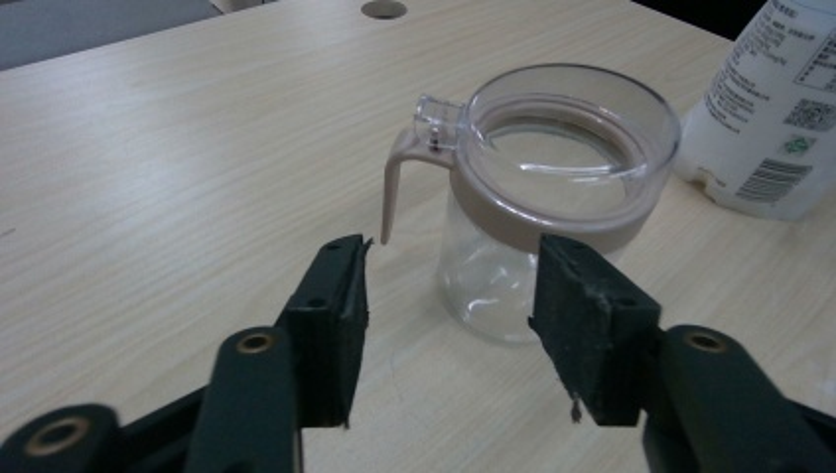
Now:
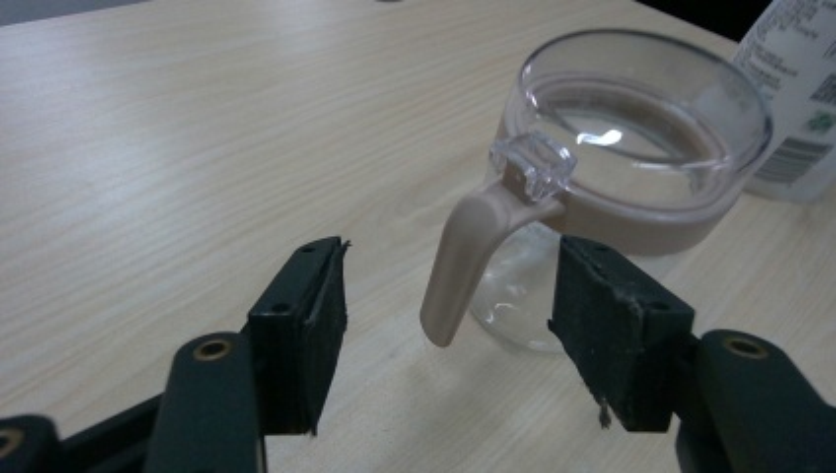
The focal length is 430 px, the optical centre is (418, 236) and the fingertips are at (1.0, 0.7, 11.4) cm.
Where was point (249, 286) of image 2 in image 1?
[268, 292]
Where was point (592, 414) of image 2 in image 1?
[565, 409]
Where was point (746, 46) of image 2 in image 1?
[723, 67]
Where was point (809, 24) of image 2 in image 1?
[777, 51]
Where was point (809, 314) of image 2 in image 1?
[784, 333]
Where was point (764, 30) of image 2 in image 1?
[737, 54]
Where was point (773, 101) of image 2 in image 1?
[748, 124]
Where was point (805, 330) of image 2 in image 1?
[781, 347]
